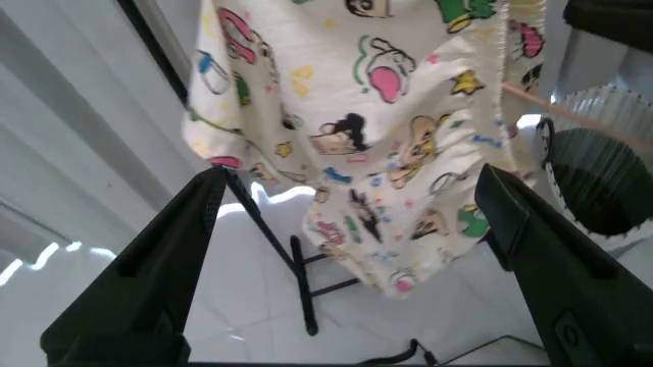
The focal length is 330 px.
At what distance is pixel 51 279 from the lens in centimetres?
150.5

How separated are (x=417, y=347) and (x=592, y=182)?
0.83 meters

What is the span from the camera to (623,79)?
1.47m

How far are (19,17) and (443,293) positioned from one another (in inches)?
58.98

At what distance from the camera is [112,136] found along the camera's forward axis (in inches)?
48.26

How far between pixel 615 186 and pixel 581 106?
29.6 centimetres

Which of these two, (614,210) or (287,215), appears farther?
(287,215)

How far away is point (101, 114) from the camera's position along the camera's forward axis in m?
1.15

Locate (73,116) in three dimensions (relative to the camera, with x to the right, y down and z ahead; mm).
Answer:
(-859, -239, 1116)

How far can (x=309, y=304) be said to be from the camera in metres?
1.21

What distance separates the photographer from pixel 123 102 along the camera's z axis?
1.13 meters

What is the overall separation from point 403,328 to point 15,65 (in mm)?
1433

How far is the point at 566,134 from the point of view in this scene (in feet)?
3.62

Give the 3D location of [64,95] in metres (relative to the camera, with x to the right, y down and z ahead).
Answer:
(-0.841, -0.295, 1.053)

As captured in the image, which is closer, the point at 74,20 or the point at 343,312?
the point at 74,20

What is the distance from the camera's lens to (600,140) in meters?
1.08

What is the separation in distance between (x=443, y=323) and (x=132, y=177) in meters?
1.36

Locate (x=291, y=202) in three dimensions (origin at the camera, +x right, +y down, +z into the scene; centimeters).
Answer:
(-15.4, 7.3, 150.5)

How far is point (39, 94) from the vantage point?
1019mm

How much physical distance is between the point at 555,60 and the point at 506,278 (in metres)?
0.91

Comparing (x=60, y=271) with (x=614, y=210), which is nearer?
(x=614, y=210)
